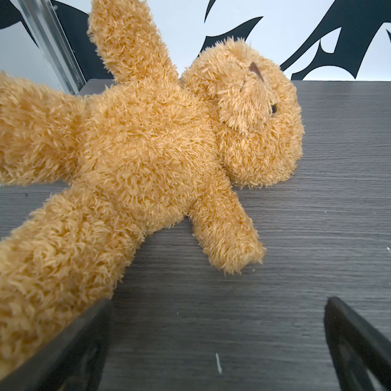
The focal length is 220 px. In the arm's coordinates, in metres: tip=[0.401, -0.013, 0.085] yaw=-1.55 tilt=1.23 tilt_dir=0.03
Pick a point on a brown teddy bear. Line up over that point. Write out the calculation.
Brown teddy bear: at (148, 152)
Going straight down, the gripper lands at: (216, 348)
Error right in the image ≈ -0.046 m
Error up in the image ≈ 0.097 m
Image right, in the arm's axes = (cos(yaw), sin(yaw)) = (cos(-1.55), sin(-1.55)) = (0.021, -1.000)
Image up, in the arm's axes = (-sin(yaw), cos(yaw)) = (1.000, 0.021)
Move = error right × image right + error up × image up = -0.046 × (0.021, -1.000) + 0.097 × (1.000, 0.021) = (0.096, 0.048) m
Goal = tip + move = (0.401, -0.013) + (0.096, 0.048) = (0.497, 0.035) m
Distance to move = √(0.096² + 0.048²) = 0.107 m
Lined up before the move (within 0.02 m)? 0.107 ≥ 0.02, so no
